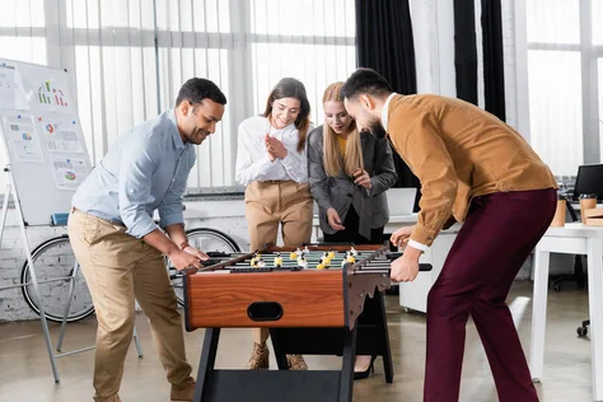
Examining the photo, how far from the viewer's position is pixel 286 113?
3760 mm

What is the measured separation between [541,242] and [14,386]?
276cm

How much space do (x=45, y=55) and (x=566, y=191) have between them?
189 inches

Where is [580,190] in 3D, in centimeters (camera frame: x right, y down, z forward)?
(248, -10, 690)

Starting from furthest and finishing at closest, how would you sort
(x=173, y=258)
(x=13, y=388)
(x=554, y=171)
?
(x=554, y=171), (x=13, y=388), (x=173, y=258)

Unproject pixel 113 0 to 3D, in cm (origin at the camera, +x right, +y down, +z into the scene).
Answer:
(-152, -162, 632)

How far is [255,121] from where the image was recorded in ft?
13.3

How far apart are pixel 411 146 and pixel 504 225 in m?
0.45

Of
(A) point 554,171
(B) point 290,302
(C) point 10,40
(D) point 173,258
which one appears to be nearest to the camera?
(B) point 290,302

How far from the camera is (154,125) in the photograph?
3153 mm

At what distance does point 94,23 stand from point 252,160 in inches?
116

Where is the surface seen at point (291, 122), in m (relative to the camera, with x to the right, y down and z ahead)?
(-0.05, -0.39, 3.88)

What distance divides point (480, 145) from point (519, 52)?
5002 mm

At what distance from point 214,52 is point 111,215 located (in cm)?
357

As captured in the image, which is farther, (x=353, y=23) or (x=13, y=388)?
(x=353, y=23)

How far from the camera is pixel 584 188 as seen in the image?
6.87 m

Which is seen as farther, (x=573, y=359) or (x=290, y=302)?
(x=573, y=359)

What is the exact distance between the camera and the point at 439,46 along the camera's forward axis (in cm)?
717

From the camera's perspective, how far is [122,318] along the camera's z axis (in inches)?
126

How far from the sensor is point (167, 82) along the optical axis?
254 inches

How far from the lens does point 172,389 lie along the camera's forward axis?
11.7 feet

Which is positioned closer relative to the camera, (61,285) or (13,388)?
(13,388)

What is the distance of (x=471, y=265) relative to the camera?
9.02 feet
